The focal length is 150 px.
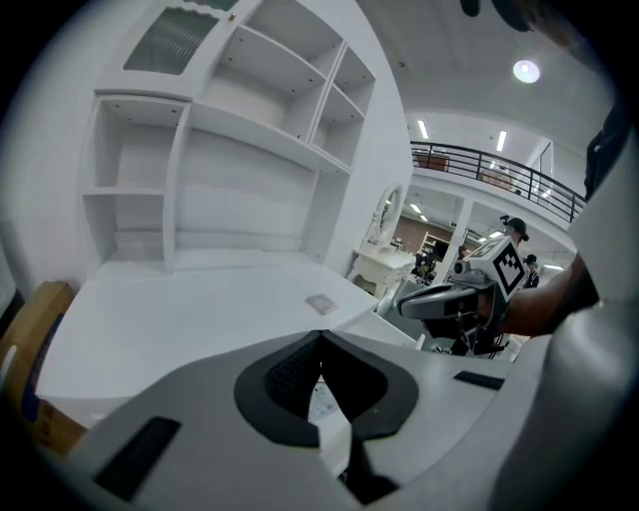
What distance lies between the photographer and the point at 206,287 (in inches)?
15.13

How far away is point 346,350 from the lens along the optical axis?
76 millimetres

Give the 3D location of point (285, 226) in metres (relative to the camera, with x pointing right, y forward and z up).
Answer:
(-0.194, 0.865, 0.182)

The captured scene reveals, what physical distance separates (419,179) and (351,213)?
349.1 centimetres

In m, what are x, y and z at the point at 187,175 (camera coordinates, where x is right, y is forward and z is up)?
(-0.525, 0.449, 0.330)

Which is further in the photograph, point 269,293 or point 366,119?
point 366,119

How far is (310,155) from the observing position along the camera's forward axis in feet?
1.896

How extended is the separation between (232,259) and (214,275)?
0.489 ft

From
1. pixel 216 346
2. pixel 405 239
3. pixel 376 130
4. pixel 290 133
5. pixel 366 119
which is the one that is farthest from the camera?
pixel 405 239

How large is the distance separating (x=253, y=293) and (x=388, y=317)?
193.7 cm

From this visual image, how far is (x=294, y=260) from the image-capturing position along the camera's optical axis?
0.786 meters

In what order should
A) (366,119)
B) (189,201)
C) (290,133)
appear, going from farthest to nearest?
(366,119) > (290,133) > (189,201)

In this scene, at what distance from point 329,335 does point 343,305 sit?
44.9cm

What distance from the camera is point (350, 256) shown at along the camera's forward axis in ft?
5.152

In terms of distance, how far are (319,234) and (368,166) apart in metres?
0.822

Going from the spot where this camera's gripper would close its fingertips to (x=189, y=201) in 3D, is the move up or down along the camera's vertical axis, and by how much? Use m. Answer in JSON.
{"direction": "up", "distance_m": 0.287}

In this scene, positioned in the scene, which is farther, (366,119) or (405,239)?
(405,239)

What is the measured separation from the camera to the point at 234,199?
0.622 m

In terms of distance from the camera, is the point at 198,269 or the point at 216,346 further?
the point at 198,269

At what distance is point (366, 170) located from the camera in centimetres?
115.3

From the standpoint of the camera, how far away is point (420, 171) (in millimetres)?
3191

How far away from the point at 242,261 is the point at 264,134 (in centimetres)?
50.4

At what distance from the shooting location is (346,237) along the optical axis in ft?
4.492

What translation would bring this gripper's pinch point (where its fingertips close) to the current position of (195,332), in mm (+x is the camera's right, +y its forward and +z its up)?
(-265, 135, -106)

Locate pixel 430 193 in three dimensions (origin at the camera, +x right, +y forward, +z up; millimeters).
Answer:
(2969, 3284, 1693)

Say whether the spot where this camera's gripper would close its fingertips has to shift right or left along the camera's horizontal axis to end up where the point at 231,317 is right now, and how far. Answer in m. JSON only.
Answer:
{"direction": "left", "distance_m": 0.218}

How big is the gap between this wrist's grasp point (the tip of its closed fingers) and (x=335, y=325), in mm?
336
